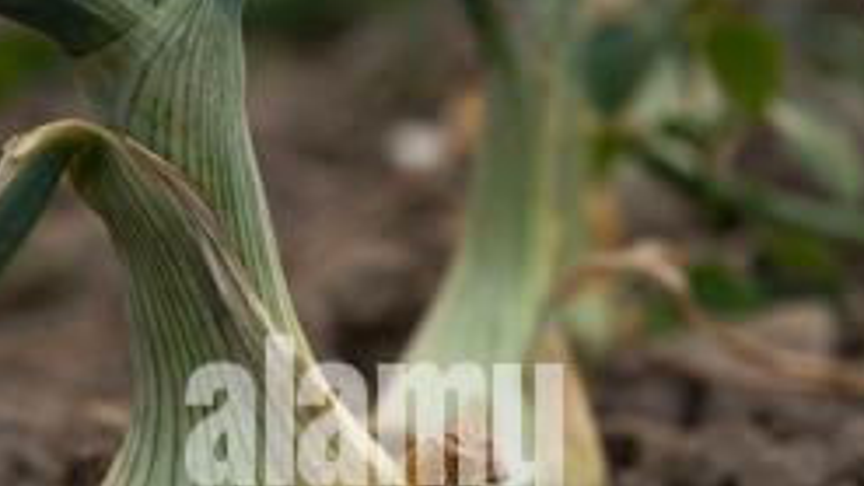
depth at the onion neck near (512,194)	937 mm
the spot at (501,281) depth from viewpoint	923 mm
measured depth of the spot at (739,382)	1031 mm
the spot at (533,236) depth from viewpoint	934 mm
d(the onion neck near (512,194), the spot at (501,281))	28 mm
camera range to the spot at (715,375)	1034 mm
